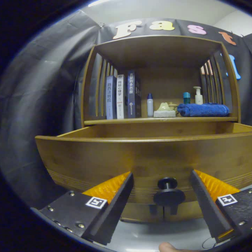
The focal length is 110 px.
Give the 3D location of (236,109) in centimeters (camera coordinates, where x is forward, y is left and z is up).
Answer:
(24.6, -35.6, 7.4)

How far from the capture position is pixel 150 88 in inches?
25.80

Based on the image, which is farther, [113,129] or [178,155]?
[113,129]

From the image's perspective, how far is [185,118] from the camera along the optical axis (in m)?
0.310

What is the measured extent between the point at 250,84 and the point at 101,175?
1184 mm

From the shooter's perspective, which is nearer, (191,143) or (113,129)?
(191,143)

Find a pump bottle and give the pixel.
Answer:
(198,95)

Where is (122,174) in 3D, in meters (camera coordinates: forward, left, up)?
(0.138, 0.008, -0.072)

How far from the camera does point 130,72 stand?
52.3 cm

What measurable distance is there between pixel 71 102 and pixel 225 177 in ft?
3.023

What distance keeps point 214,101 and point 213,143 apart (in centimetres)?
46.5

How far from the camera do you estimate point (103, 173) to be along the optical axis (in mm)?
158

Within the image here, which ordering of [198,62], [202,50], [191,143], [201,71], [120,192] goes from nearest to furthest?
[120,192] → [191,143] → [202,50] → [198,62] → [201,71]

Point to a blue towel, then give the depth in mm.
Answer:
(203,109), 317 mm

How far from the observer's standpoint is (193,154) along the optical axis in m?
0.119

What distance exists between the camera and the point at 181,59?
0.483m

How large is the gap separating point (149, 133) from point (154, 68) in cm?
51.4

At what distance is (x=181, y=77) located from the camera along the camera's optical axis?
59.4cm

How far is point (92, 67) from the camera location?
0.427 metres

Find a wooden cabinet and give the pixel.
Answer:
(158, 105)

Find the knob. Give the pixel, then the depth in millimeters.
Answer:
(168, 192), 101 millimeters
